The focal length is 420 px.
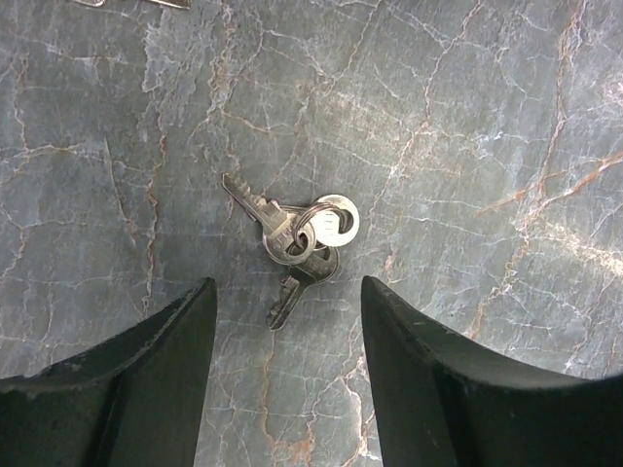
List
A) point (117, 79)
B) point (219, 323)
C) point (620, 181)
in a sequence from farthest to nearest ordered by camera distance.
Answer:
point (620, 181) > point (219, 323) > point (117, 79)

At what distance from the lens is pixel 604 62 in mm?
165

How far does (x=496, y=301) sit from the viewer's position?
179 mm

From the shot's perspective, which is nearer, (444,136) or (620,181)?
(444,136)

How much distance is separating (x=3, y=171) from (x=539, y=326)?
21.4 centimetres

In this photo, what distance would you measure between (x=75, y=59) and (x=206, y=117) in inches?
1.68

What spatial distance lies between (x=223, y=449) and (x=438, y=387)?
0.13m

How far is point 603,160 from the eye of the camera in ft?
0.57

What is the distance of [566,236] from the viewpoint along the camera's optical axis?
179mm

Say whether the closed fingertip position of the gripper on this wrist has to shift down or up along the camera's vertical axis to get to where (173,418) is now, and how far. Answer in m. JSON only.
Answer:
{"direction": "down", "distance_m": 0.022}

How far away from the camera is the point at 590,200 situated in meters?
0.18

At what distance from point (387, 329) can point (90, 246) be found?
0.333 feet

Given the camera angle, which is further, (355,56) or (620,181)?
(620,181)

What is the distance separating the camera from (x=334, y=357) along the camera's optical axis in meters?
0.17

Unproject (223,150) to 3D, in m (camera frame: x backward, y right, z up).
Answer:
(-0.142, -0.030, 0.028)

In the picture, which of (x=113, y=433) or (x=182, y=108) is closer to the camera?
(x=113, y=433)

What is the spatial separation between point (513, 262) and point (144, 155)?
0.488ft

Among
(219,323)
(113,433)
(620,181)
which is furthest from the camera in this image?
(620,181)

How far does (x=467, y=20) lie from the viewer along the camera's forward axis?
0.15 meters

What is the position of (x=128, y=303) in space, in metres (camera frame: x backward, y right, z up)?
(-0.146, -0.065, -0.025)

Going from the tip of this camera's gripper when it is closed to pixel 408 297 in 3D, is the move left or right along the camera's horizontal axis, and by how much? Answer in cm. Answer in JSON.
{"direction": "right", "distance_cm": 4.7}

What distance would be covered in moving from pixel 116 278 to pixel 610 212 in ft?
0.65

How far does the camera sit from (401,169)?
0.16 m

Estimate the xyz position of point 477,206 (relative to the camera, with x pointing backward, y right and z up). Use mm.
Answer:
(-167, 65, 10)

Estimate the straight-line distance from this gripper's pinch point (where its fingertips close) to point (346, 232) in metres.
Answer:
0.03

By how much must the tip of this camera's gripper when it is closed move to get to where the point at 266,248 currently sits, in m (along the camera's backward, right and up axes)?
(-0.003, -0.008, 0.014)

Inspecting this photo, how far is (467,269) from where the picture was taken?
17.3 cm
